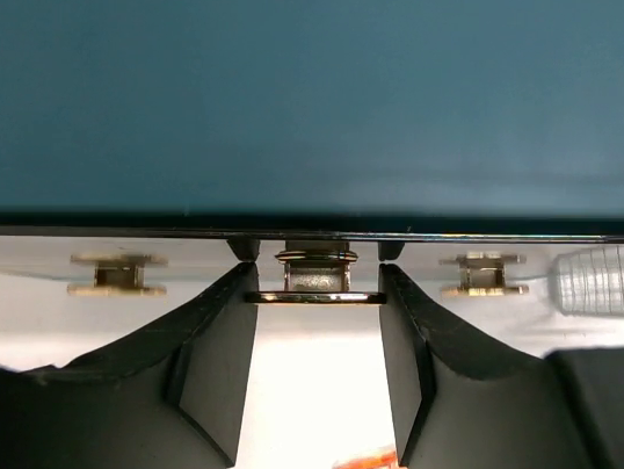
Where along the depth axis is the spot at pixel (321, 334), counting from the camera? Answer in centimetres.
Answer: I'd estimate 32.1 cm.
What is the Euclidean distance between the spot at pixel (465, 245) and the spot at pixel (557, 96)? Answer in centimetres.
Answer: It comes to 4.3 cm.
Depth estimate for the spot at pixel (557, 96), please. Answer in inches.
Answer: The camera is 4.2 in from the spot at pixel (557, 96).
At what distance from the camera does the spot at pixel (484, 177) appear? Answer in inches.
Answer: Estimated at 4.0 in.
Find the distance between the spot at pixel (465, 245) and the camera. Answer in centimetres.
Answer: 11.1 cm from the camera.
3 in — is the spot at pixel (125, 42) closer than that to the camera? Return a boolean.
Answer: false
